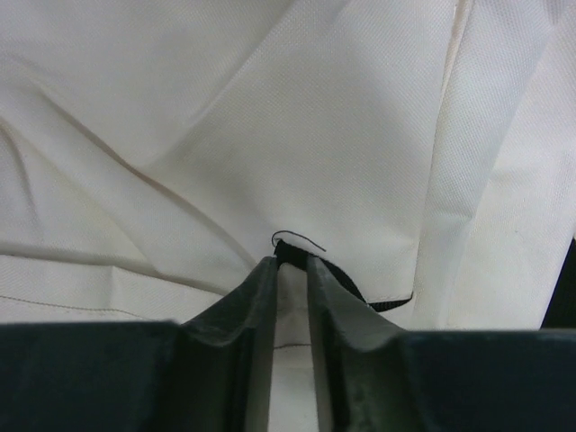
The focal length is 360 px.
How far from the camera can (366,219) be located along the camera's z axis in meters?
0.155

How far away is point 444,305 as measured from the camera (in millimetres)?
168

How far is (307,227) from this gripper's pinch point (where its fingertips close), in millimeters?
18

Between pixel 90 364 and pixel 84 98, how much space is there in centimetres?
14.5

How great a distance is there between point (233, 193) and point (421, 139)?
0.269 ft

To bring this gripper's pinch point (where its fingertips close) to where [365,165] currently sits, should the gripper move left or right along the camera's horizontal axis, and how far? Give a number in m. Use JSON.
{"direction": "right", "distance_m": 0.031}

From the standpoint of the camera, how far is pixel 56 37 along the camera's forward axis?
0.437 ft

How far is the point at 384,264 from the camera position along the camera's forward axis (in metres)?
0.161

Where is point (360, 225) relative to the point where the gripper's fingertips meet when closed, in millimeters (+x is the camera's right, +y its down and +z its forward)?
(30, -16, 6)

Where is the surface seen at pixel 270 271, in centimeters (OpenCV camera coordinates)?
(-0.9, 1.7, 12.4)

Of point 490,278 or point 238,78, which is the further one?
point 490,278

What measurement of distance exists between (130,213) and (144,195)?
10 mm

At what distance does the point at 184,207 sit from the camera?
0.158 m

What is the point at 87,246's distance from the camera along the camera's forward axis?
15.7cm

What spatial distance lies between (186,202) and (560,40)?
16.7cm

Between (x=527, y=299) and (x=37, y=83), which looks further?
(x=527, y=299)

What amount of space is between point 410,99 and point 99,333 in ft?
0.444

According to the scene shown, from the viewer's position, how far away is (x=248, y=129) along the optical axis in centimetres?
14.0

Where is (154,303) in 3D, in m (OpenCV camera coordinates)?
(-0.065, 0.038, 0.162)

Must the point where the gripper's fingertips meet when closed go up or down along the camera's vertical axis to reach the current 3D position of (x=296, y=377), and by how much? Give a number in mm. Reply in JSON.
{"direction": "down", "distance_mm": 57}

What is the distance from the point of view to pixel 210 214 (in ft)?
0.523

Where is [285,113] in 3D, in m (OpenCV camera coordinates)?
(-0.004, -0.042, 0.139)

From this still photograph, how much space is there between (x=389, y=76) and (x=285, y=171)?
2.13 inches

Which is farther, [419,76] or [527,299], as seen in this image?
[527,299]

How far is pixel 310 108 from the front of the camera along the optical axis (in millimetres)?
139
